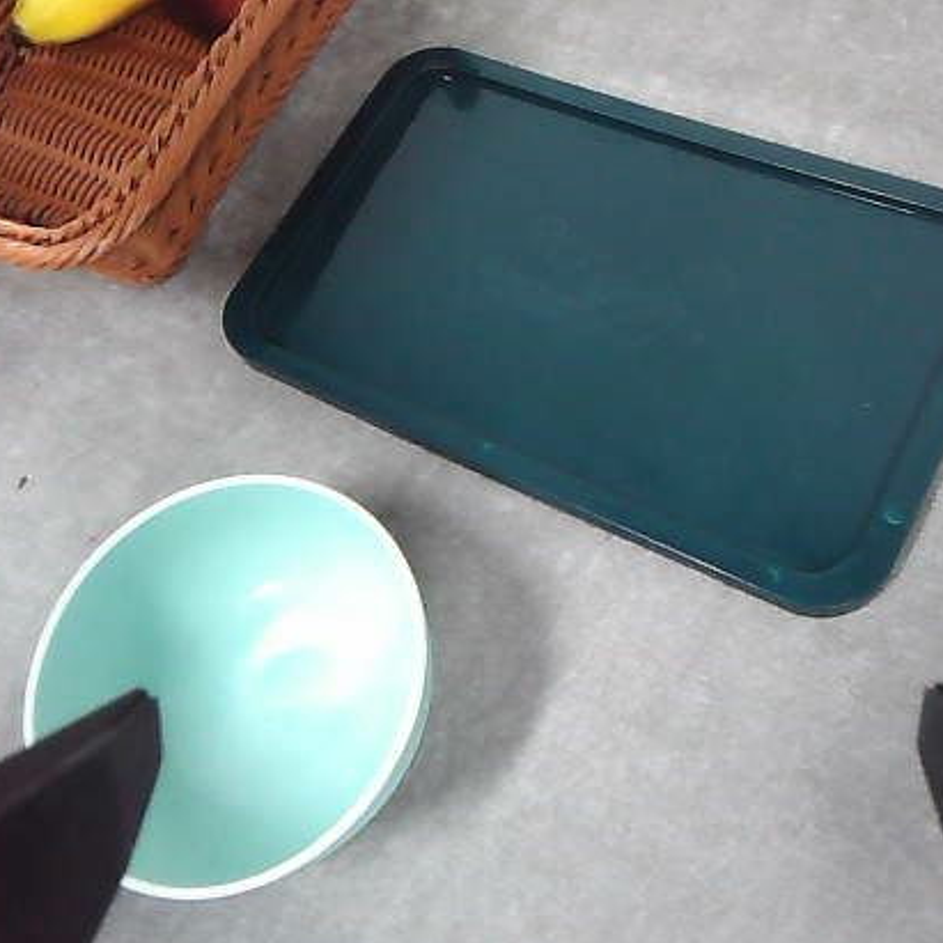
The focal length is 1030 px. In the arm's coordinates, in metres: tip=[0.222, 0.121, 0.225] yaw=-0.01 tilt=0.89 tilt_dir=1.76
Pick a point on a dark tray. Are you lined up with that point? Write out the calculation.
Dark tray: pixel (636, 315)
Going straight down, the gripper lands at: (700, 906)
Error right in the image ~ -0.008 m
Error up in the image ~ 0.196 m
Image right, in the arm's axes = (cos(yaw), sin(yaw)) = (cos(-0.01), sin(-0.01)) = (1.000, -0.010)
Image up, in the arm's axes = (-sin(yaw), cos(yaw)) = (0.010, 1.000)
Move = error right * image right + error up * image up = -0.008 * (1.000, -0.010) + 0.196 * (0.010, 1.000) = (-0.006, 0.196) m
Target = tip + move = (0.222, 0.121) + (-0.006, 0.196) = (0.216, 0.317) m
Distance to move = sqrt((-0.006)**2 + 0.196**2) = 0.196 m
Lined up (within 0.02 m)? 0.196 >= 0.02, so no
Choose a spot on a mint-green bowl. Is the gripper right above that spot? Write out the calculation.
Mint-green bowl: pixel (221, 682)
Going straight down, the gripper lands at: (700, 906)
Error right in the image ~ -0.152 m
Error up in the image ~ 0.068 m
Image right, in the arm's axes = (cos(yaw), sin(yaw)) = (cos(-0.01), sin(-0.01)) = (1.000, -0.010)
Image up, in the arm's axes = (-sin(yaw), cos(yaw)) = (0.010, 1.000)
Move = error right * image right + error up * image up = -0.152 * (1.000, -0.010) + 0.068 * (0.010, 1.000) = (-0.151, 0.070) m
Target = tip + move = (0.222, 0.121) + (-0.151, 0.070) = (0.071, 0.191) m
Distance to move = sqrt((-0.151)**2 + 0.070**2) = 0.166 m
Lined up (within 0.02 m)? 0.166 >= 0.02, so no
